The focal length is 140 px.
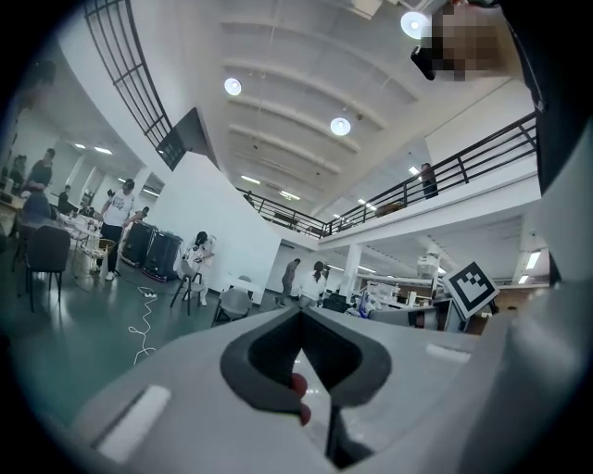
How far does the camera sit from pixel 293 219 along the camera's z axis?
18.384 ft

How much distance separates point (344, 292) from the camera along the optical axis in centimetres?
313.7

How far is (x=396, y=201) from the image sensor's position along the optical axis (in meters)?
2.63

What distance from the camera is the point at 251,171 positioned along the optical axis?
23.770 feet

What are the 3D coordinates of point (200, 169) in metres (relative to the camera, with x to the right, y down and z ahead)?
(-2.869, -1.988, 3.352)

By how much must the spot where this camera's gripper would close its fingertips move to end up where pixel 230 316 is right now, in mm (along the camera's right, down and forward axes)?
(-1249, 1367, 2075)

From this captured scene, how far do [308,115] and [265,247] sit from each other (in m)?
4.65

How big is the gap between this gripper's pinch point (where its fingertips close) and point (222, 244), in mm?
3761

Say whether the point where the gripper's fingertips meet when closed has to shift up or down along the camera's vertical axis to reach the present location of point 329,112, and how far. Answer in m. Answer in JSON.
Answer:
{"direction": "up", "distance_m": 4.143}

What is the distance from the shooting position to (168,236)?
2.38 meters

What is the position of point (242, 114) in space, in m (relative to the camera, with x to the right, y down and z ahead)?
(-2.196, -4.799, 4.146)

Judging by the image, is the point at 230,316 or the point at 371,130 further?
the point at 371,130

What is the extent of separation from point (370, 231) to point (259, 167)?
6407 mm

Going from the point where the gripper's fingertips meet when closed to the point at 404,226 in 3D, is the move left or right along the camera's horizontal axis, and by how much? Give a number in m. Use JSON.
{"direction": "right", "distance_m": 1.831}

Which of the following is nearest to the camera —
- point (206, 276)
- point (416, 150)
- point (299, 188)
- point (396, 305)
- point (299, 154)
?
point (396, 305)

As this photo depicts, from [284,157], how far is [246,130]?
2017mm

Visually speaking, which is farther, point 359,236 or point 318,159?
point 318,159

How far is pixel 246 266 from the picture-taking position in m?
3.45

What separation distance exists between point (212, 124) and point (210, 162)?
1945 mm

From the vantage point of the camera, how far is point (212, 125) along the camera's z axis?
148.51 inches

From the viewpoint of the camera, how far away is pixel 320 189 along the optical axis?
7.25 metres

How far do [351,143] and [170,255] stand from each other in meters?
6.37

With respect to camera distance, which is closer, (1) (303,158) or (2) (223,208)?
(2) (223,208)

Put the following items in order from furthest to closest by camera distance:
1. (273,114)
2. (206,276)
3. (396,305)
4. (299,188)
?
(299,188), (273,114), (206,276), (396,305)

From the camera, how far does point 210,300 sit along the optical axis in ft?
8.50

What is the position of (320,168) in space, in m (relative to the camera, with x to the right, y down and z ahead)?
(0.948, -3.143, 5.861)

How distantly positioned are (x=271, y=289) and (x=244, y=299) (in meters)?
4.12
